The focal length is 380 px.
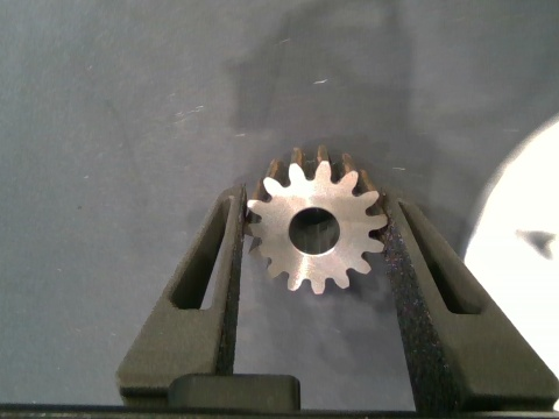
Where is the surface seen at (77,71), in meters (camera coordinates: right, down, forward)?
(-0.069, -0.047, 0.127)

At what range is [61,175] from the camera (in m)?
0.140

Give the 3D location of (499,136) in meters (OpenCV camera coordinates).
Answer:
(0.073, -0.024, 0.124)

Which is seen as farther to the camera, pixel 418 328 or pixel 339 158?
pixel 339 158

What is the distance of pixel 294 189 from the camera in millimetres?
113

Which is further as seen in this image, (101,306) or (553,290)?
(101,306)

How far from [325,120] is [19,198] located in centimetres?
12.0

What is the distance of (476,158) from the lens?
0.417 feet

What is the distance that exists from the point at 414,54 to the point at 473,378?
0.313 ft

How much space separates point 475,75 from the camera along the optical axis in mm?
119

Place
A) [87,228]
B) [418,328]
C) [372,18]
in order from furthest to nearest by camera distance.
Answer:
[87,228]
[372,18]
[418,328]

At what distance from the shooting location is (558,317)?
0.139 m

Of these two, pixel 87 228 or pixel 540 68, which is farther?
pixel 87 228

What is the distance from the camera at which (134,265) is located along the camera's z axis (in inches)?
5.91

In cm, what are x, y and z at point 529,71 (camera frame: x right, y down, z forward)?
(7.8, -4.3, 11.8)

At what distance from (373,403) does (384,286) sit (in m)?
0.059

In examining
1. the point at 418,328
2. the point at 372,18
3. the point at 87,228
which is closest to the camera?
the point at 418,328

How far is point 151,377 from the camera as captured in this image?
2.53 inches

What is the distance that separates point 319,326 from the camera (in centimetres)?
15.3

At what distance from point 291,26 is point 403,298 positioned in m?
0.088

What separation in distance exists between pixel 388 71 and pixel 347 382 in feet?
0.412

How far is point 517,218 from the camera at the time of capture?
0.420 feet

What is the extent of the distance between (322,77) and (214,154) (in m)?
0.045
